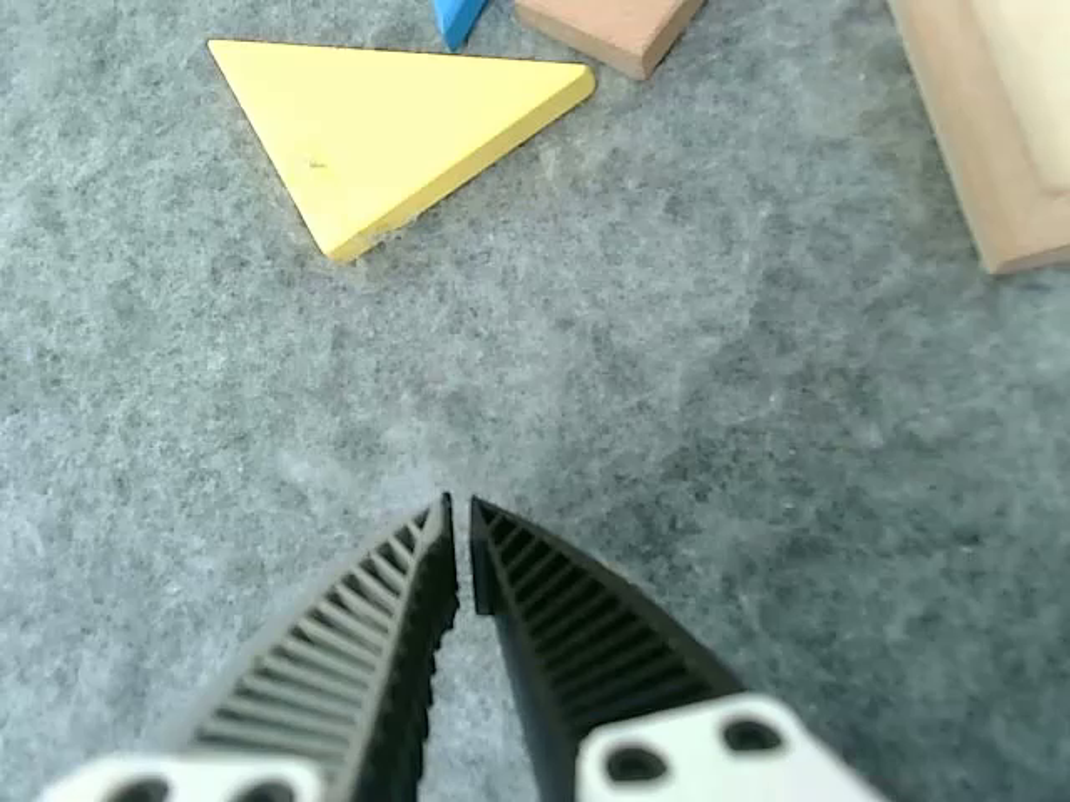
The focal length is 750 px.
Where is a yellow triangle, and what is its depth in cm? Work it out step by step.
Location: (388, 127)
Edges: (390, 234), (402, 53)
Size in pixels = √((402 - 390)² + (234 - 53)²) = 181 px
Actual size ≈ 3.8 cm
Depth = focal length × actual size / size in pixels = 750 × 3.8 / 181 = 15.7 cm
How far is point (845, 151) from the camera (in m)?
0.138
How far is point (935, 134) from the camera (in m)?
0.134
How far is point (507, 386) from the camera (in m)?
0.148
